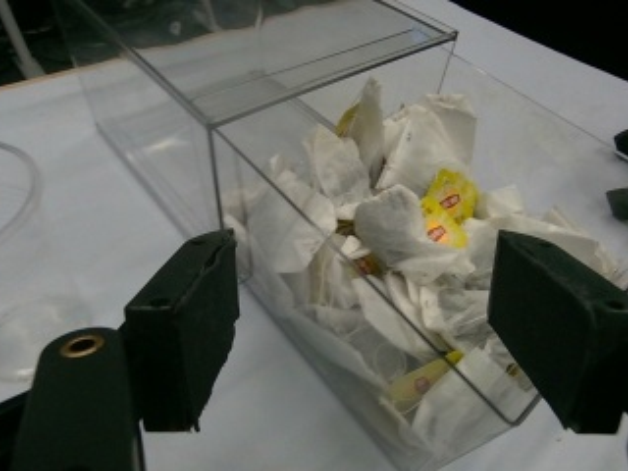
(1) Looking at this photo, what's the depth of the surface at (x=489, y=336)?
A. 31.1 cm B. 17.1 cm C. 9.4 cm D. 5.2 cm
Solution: B
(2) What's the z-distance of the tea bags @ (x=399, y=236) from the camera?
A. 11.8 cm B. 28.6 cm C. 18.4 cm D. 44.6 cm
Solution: C
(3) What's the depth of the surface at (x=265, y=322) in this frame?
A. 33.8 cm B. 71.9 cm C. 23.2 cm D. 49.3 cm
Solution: C
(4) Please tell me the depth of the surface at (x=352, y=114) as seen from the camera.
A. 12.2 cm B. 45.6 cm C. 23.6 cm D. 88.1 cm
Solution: C
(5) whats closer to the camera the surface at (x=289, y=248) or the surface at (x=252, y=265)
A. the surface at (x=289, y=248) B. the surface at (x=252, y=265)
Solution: A
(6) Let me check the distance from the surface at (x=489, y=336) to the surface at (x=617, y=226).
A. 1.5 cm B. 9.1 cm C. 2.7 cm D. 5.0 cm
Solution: B
